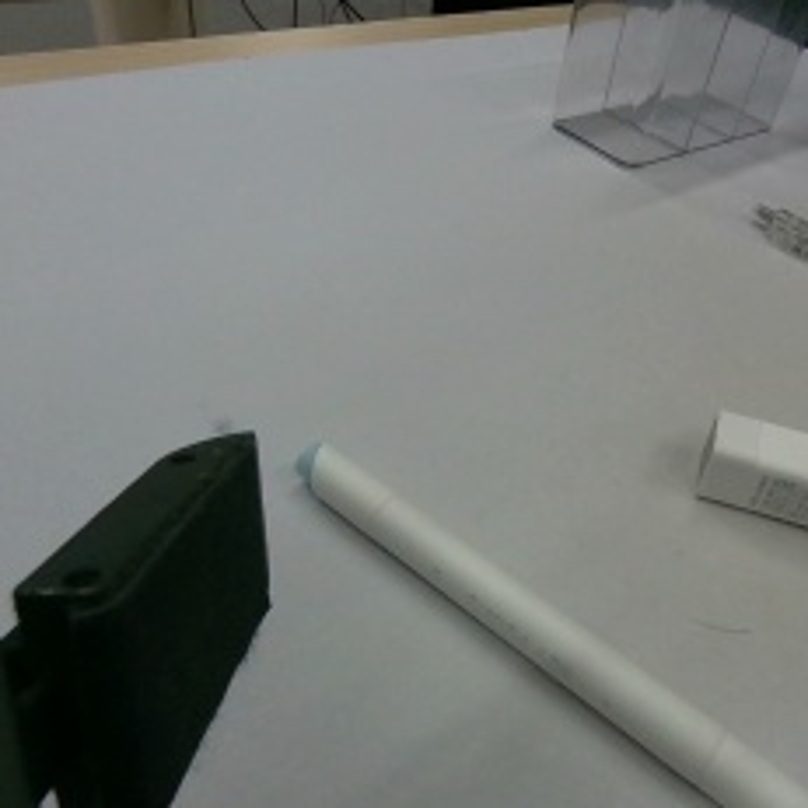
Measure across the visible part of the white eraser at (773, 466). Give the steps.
True size: about 2.4 cm
Edge pixels: (760, 513), (784, 429)
Size in pixels = sqrt((784 - 760)^2 + (513 - 429)^2) = 87 px
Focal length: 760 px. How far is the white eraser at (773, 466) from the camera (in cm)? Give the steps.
Distance from the camera = focal length * true size / size in pixels = 760 * 2.4 / 87 = 21.0 cm
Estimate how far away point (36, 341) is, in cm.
22.6
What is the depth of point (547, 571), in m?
0.190
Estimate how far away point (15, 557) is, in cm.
17.2
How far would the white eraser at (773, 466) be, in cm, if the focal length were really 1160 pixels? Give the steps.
Distance from the camera = focal length * true size / size in pixels = 1160 * 2.4 / 87 = 32.0 cm
